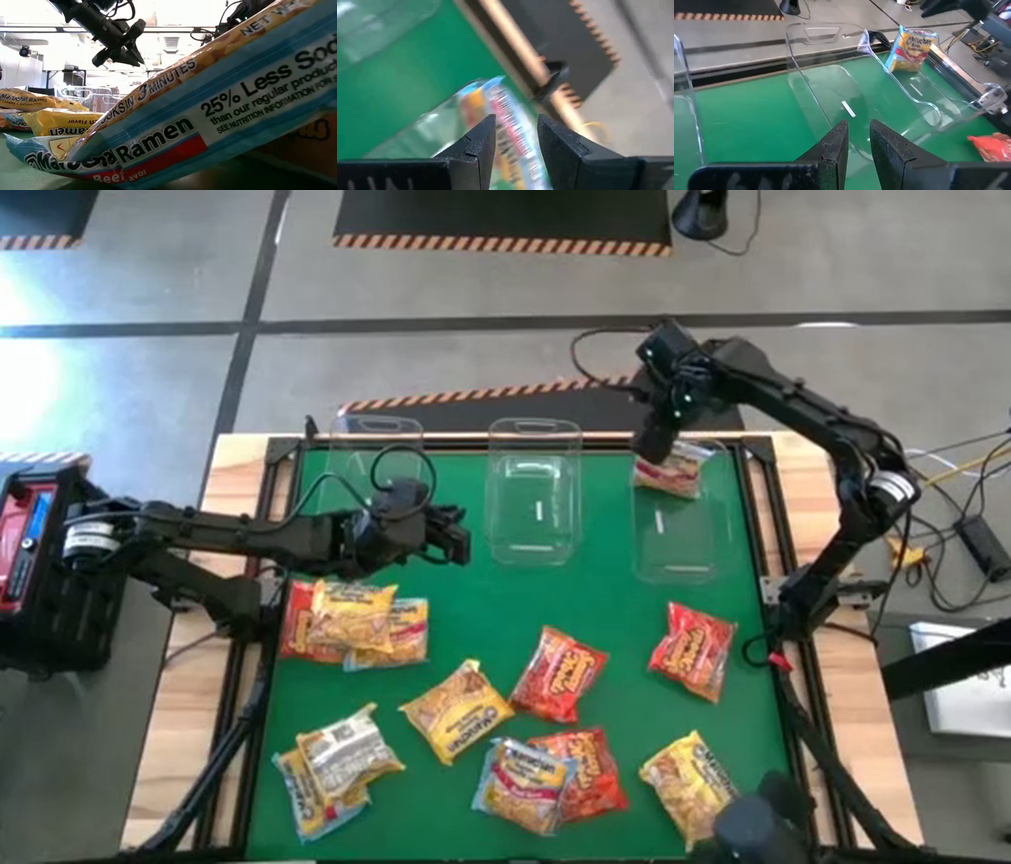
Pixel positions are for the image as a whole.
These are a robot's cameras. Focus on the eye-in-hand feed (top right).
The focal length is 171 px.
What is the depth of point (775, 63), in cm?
34.0
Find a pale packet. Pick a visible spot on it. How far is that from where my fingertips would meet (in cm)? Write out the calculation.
Where the fingertips would meet: at (859, 126), depth ≈ 11.0 cm
Pale packet: at (911, 48), depth ≈ 42.3 cm
Ahead = object depth - fingertip depth = 42.3 - 11.0 = 31.3 cm
Right of the fingertips ≈ 15.7 cm
Down from the fingertips ≈ -13.8 cm
Total distance = √(ahead² + right² + down²) = √(31.3² + 15.7² + (-13.8)²) = 37.6 cm
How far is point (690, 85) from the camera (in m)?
0.27
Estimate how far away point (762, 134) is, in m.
0.26
